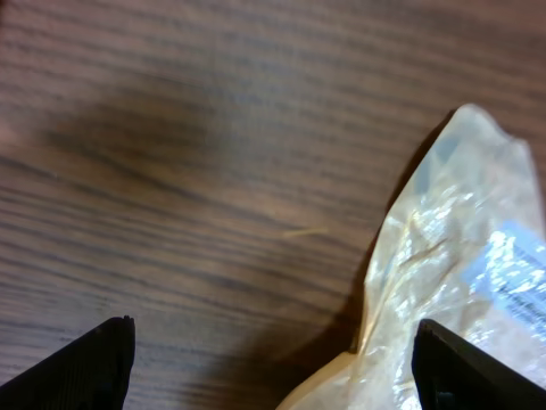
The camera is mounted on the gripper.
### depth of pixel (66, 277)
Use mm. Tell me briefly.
In camera coordinates, pixel (66, 277) has a depth of 144 mm.

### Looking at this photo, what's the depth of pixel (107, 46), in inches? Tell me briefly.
Pixel (107, 46) sits 5.3 in from the camera.

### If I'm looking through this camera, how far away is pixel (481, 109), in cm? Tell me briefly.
The estimated depth of pixel (481, 109) from the camera is 17.6 cm.

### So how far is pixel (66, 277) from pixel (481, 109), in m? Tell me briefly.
Going straight from pixel (66, 277) to pixel (481, 109) covers 0.198 m.

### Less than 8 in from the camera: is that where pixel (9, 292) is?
Yes.

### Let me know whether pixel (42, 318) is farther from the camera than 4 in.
Yes.

